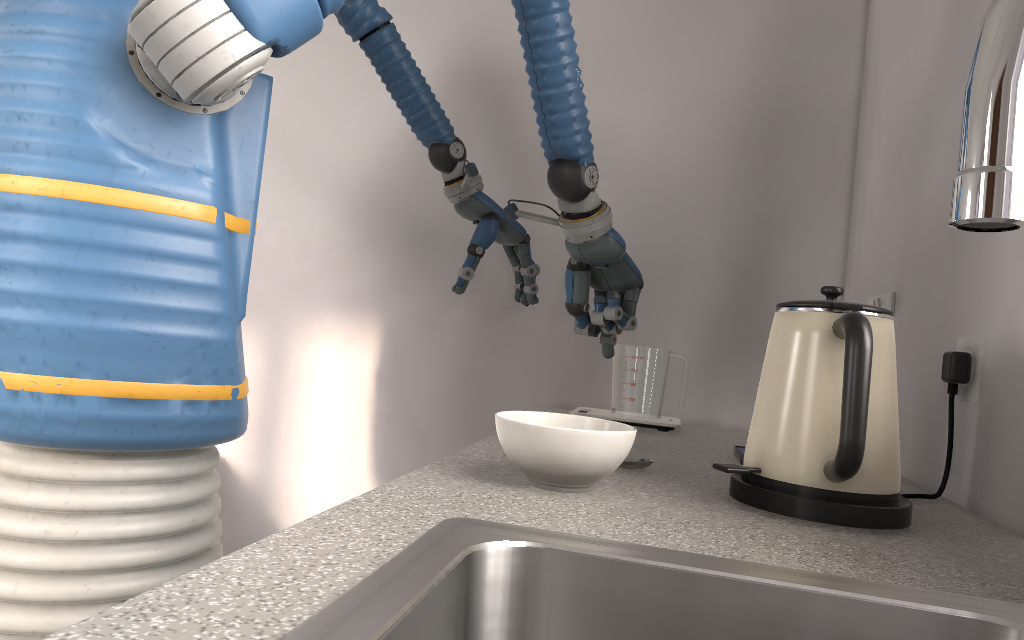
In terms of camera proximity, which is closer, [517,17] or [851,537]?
[851,537]

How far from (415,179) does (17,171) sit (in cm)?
107.5

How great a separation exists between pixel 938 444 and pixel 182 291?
1009mm

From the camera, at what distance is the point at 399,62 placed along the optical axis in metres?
1.445

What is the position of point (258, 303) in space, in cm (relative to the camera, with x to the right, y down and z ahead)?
(-66.6, -4.3, 189.8)

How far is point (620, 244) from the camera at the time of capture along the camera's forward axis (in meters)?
1.180

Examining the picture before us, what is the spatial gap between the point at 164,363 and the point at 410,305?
0.957 meters

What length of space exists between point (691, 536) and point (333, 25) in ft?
5.646

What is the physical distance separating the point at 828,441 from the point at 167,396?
2.470 feet

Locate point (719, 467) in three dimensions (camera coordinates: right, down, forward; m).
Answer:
(0.213, 0.152, 0.743)

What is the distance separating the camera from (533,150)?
5.789 feet

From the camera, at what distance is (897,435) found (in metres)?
0.737

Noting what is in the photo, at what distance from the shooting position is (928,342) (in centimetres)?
105.8

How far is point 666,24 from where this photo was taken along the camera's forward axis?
1.713 meters

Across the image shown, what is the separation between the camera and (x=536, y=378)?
1.734 m

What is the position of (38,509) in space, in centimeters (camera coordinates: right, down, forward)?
(-57.8, 23.1, 88.1)

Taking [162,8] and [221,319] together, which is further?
[221,319]

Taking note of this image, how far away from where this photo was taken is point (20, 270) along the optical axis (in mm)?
813

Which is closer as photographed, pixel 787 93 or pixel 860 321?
pixel 860 321

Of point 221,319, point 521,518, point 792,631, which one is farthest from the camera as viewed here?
point 221,319

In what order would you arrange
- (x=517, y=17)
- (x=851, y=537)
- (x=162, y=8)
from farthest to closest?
(x=517, y=17)
(x=162, y=8)
(x=851, y=537)

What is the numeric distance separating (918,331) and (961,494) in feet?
0.969

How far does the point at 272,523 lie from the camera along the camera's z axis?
185.8cm
